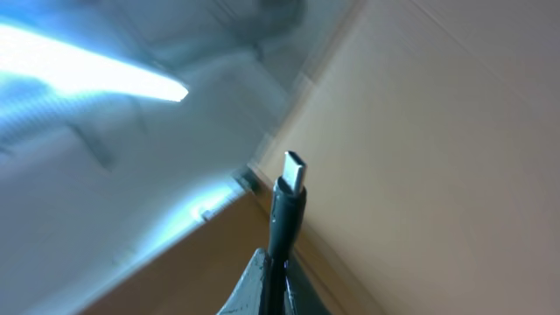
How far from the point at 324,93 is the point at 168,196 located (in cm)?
227.8

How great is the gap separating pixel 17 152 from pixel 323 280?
260.5cm

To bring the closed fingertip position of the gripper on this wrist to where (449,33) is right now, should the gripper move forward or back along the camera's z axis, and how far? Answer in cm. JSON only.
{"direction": "forward", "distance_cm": 34.5}

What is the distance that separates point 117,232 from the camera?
243.0 cm

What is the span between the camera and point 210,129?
2856mm

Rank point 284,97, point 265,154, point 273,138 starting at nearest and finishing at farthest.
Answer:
point 273,138, point 265,154, point 284,97

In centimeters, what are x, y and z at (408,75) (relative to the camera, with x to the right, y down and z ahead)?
(24.1, -14.9, 51.8)

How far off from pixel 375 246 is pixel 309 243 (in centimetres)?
24.2

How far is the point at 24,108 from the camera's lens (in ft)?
6.664

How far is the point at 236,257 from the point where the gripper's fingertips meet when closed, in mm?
891

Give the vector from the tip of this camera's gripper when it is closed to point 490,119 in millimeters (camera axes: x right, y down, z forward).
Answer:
(343, -95, 356)

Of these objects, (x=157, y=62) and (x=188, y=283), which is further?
(x=157, y=62)

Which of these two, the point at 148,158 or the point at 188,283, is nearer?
the point at 188,283

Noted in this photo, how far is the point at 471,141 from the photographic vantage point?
0.489 meters

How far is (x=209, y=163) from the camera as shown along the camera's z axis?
2.781 metres

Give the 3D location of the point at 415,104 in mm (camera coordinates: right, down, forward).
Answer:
(261, -99, 533)

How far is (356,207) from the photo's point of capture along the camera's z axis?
31.15 inches

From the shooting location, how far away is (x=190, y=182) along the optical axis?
268.8 cm

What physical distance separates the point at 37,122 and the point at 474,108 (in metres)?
2.719

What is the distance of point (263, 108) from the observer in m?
3.020

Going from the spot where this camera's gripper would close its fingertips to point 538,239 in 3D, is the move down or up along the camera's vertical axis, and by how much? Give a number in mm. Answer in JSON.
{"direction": "down", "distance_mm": 107}

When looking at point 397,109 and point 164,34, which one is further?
point 164,34

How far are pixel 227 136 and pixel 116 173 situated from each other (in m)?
1.056

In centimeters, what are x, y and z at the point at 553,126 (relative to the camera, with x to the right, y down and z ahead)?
(39.2, -4.3, 39.9)

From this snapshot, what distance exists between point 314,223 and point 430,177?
0.489 m

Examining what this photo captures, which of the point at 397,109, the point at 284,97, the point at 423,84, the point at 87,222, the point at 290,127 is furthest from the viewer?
the point at 284,97

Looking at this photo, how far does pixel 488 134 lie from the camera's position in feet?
1.519
